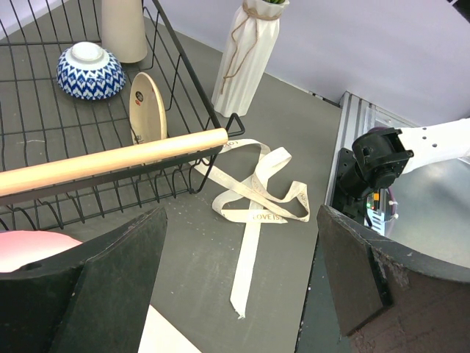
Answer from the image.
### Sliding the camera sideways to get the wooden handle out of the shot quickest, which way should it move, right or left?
Right.

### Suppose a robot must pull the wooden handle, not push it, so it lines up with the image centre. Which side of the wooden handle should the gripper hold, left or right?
Right.

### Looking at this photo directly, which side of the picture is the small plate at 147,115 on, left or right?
Left.

